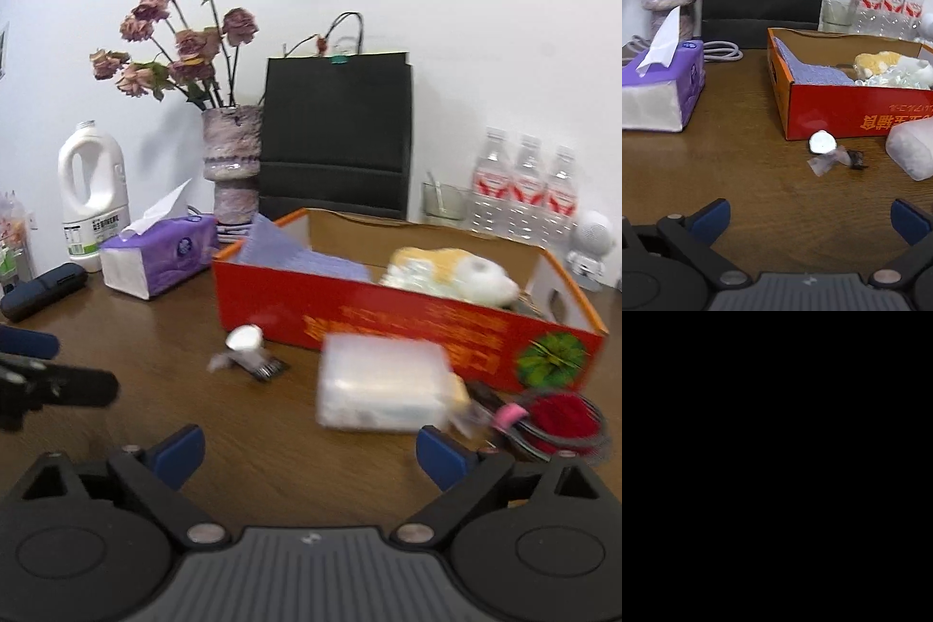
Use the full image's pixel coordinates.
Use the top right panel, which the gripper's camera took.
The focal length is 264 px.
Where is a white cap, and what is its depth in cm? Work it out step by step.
Position in the image: (822, 142)
Edge pixels: (809, 149), (833, 137)
Apparent span = √((833 − 809)² + (149 − 137)²) = 27 px
Physical span ≈ 3.0 cm
Distance = focal length × physical span / apparent span = 264 × 3.0 / 27 = 29.3 cm
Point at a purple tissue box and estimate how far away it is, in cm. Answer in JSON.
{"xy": [654, 97], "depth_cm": 24.9}
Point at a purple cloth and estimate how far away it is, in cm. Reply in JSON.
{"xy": [812, 73], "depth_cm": 36.3}
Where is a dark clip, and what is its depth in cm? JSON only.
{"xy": [857, 159], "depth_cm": 27.6}
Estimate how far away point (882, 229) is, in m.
0.21
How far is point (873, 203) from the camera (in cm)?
23.8
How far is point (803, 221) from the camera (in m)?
0.21
